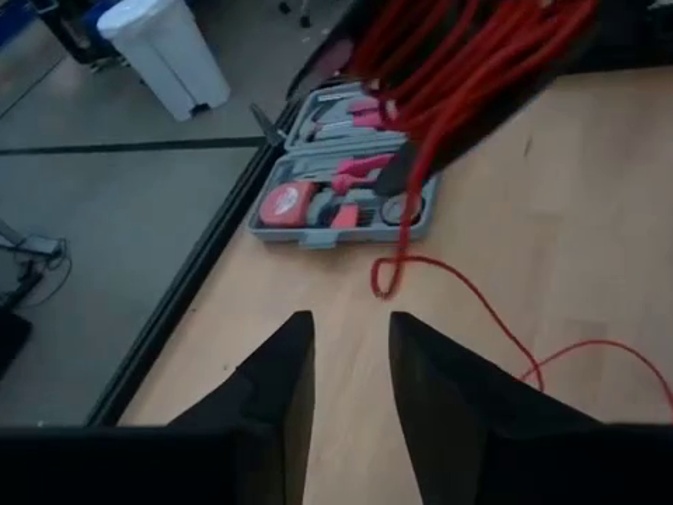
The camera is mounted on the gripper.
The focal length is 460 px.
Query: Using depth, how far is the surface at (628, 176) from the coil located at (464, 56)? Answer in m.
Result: Approx. 0.373 m
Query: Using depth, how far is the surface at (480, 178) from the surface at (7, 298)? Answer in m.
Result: Approx. 2.450 m
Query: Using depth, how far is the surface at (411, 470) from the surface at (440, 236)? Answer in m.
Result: Approx. 0.207 m
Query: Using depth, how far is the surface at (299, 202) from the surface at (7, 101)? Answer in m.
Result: Approx. 5.142 m
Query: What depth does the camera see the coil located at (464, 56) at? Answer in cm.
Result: Approx. 9.6 cm
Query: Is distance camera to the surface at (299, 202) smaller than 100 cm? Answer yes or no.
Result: Yes
